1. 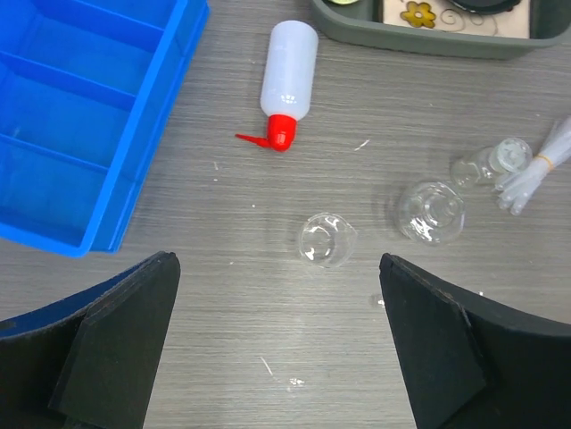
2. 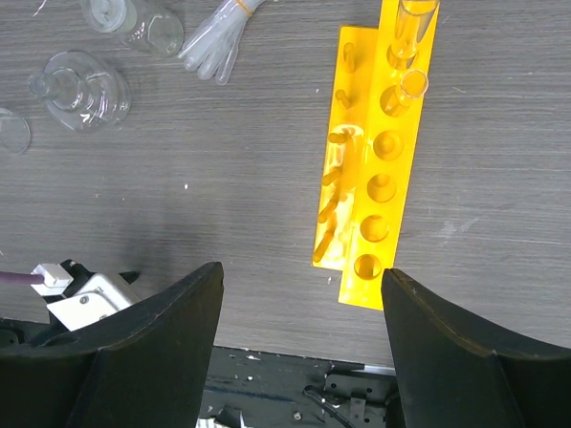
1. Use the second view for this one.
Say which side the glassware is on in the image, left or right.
left
